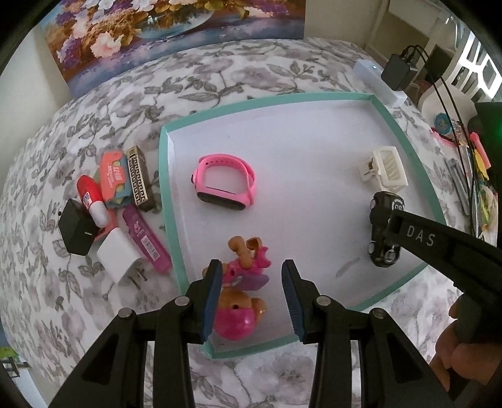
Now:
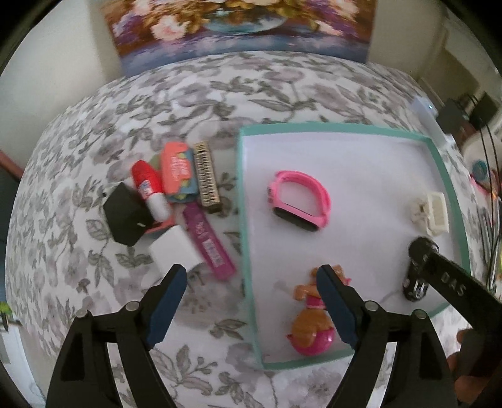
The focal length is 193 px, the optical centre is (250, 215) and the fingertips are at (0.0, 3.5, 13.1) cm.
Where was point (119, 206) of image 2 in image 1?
[69, 220]
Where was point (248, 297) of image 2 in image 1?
[179, 287]
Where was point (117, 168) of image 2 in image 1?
[71, 187]
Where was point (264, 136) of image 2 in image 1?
[188, 127]
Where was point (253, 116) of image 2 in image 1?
[181, 111]
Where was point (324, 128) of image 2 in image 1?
[248, 106]
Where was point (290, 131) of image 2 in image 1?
[212, 116]
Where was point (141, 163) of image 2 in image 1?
[83, 178]
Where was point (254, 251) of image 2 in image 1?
[186, 240]
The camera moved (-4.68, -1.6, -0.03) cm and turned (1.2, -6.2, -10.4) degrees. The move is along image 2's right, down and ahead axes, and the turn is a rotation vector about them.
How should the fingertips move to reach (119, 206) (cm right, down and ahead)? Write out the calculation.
Same point in image 1: (69, 220)
Lens distortion: too large to triangulate
Depth by eye ≈ 15.4 cm
Right of the camera ≈ -12.5 cm
Down from the camera ≈ -0.9 cm
Offset = (right, down, depth) - fingertips = (-12.5, -0.9, 15.4) - (0.0, 3.5, 13.1) = (-12.5, -4.4, 2.3) cm
Between the fingers? no
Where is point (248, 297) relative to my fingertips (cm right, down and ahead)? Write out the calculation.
Same point in image 1: (179, 287)
Lens distortion: too large to triangulate
Depth by eye ≈ 14.3 cm
Right of the camera ≈ -0.1 cm
Down from the camera ≈ 6.5 cm
Offset = (right, down, depth) - fingertips = (-0.1, 6.5, 14.3) - (0.0, 3.5, 13.1) = (-0.1, 3.0, 1.2) cm
Between the fingers? no
